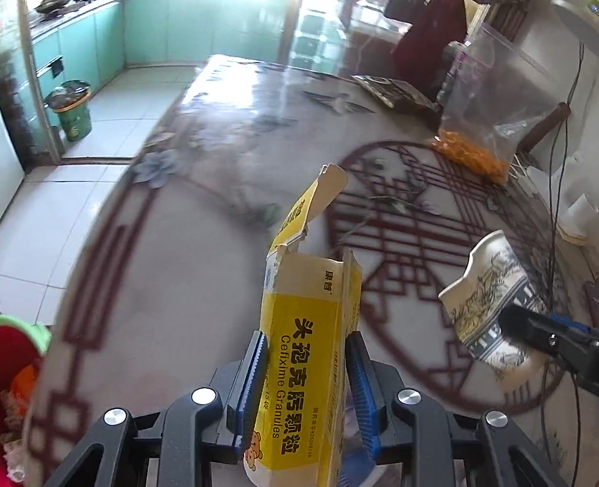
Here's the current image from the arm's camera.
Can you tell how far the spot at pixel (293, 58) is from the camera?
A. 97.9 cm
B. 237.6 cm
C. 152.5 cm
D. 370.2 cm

A

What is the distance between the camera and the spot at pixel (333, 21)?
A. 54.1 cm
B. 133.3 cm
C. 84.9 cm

C

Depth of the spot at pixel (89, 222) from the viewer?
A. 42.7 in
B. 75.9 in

A

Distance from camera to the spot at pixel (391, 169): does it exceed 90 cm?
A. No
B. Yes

A

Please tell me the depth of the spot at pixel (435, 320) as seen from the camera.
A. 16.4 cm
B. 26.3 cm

B

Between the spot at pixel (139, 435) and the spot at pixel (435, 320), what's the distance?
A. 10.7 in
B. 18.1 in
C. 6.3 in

A

